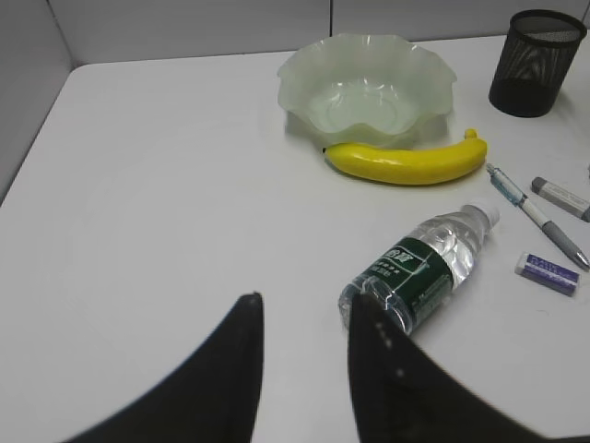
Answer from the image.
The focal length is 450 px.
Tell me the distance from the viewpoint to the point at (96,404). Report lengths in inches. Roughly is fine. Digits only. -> 13
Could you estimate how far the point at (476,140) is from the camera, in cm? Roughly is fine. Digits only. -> 50
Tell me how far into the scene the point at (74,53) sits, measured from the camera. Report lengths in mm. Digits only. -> 677
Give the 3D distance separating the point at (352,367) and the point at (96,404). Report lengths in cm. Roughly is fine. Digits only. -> 30
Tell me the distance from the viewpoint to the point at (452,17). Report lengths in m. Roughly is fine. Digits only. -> 0.68
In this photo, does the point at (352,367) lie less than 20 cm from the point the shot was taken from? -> yes
